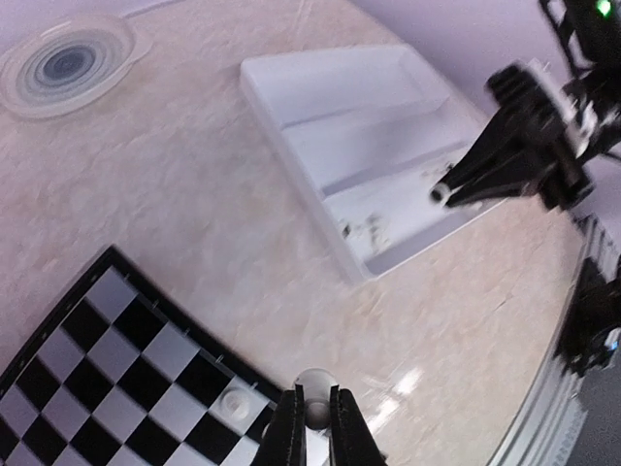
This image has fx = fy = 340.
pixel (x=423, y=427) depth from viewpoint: 0.27 meters
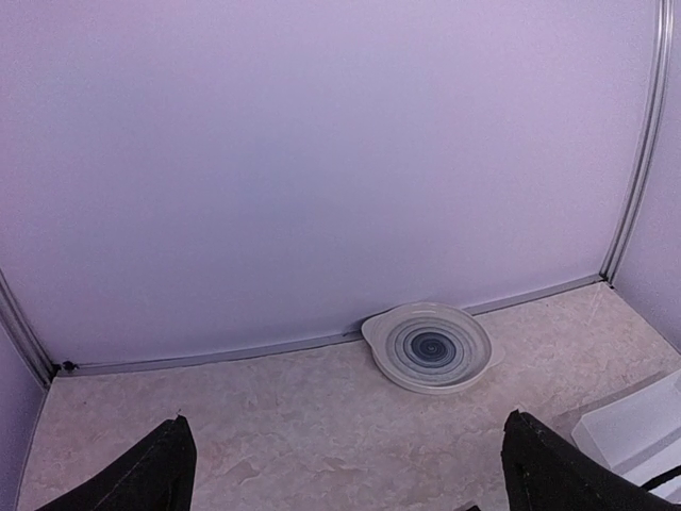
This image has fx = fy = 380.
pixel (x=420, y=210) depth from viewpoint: 0.54 meters
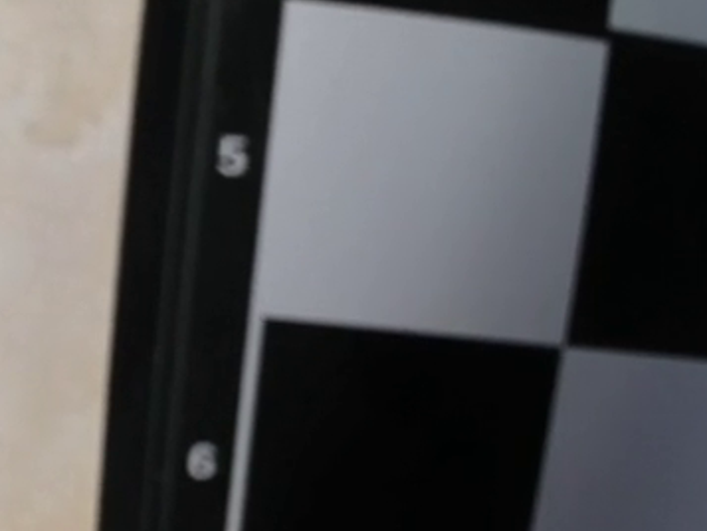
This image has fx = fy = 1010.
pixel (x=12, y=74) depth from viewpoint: 0.11 meters
